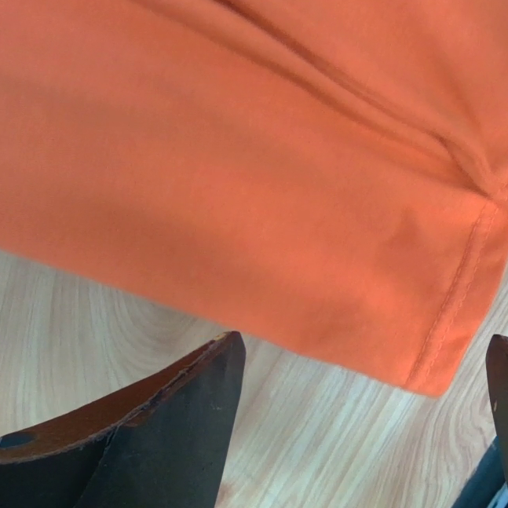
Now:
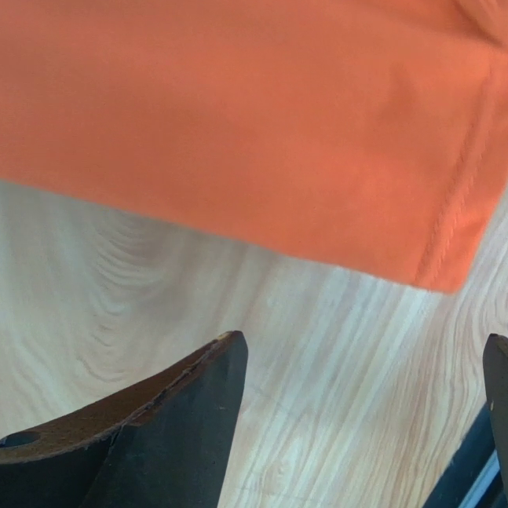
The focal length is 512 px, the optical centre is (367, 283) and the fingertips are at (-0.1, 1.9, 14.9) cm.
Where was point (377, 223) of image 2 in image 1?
[377, 332]
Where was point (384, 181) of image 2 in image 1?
[386, 299]
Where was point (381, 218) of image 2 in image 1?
[381, 328]
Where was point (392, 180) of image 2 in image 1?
[394, 299]
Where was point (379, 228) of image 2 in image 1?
[378, 336]
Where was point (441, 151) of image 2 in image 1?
[437, 278]
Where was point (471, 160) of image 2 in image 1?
[461, 287]
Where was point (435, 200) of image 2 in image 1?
[428, 318]
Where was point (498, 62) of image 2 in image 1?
[487, 211]
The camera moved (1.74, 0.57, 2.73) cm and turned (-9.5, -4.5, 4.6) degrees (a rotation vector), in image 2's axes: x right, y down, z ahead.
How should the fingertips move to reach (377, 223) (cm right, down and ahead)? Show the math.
Same point in image 1: (377, 332)
Lens distortion: small
Without the rotation = (377, 332) rotated by (9.5, 4.5, -4.6) degrees = (418, 244)
Shift in x = 418 - 377 = 41 px
Pixels from centre = 418 - 367 = 51 px
Depth = (focal length * move right - pixels from centre * move ahead) / shift = (512 * 1.74 - 51 * 2.73) / 41 = (890.88 - 139.23) / 41 = 751.65 / 41 = 18.3 cm
Right of the camera = (x - centre x) * depth / focal length = (377 - 367) * 18.3 / 512 = 0.4 cm
Down from the camera = (y - centre y) * depth / focal length = (223 - 283) * 18.3 / 512 = -2.1 cm
From the fingertips = (right, down, depth) - fingertips = (0.4, -2.1, 18.3) - (-0.1, 1.9, 14.9) = (0.5, -4.0, 3.4) cm
Is that point where the fingertips would close? no
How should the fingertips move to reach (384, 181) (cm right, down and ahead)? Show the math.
Same point in image 1: (386, 299)
Lens distortion: small
Without the rotation = (386, 299) rotated by (9.5, 4.5, -4.6) degrees = (425, 210)
Shift in x = 425 - 384 = 41 px
Pixels from centre = 425 - 367 = 58 px
Depth = (focal length * move right - pixels from centre * move ahead) / shift = (512 * 1.74 - 58 * 2.73) / 41 = (890.88 - 158.34) / 41 = 732.54 / 41 = 17.9 cm
Right of the camera = (x - centre x) * depth / focal length = (384 - 367) * 17.9 / 512 = 0.6 cm
Down from the camera = (y - centre y) * depth / focal length = (181 - 283) * 17.9 / 512 = -3.6 cm
From the fingertips = (right, down, depth) - fingertips = (0.6, -3.6, 17.9) - (-0.1, 1.9, 14.9) = (0.7, -5.5, 3.0) cm
Is that point where the fingertips would close? no
